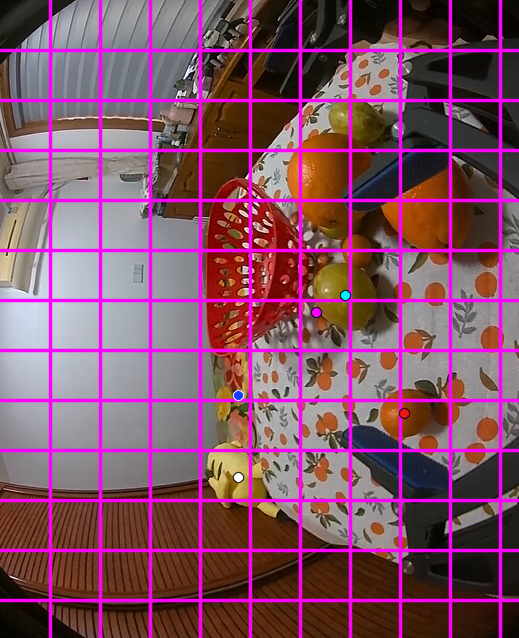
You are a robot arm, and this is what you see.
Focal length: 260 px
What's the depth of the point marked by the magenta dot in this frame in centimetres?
33.2 centimetres
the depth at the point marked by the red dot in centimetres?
17.1 centimetres
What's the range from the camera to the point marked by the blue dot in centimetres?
123.7 centimetres
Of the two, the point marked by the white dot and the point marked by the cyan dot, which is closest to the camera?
The point marked by the cyan dot
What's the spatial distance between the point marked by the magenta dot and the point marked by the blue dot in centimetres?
100.1 centimetres
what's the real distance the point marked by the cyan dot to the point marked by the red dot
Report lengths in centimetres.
11.6 centimetres
